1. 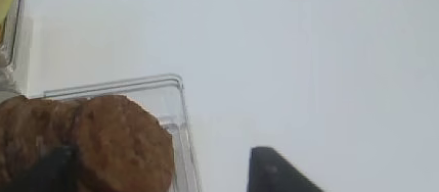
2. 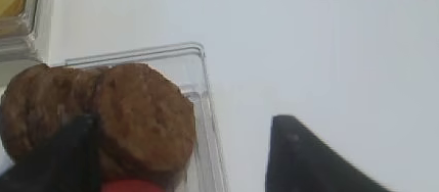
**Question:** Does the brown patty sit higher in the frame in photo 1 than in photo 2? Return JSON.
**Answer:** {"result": "no"}

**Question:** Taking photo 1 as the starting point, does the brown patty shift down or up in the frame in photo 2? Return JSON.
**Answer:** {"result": "up"}

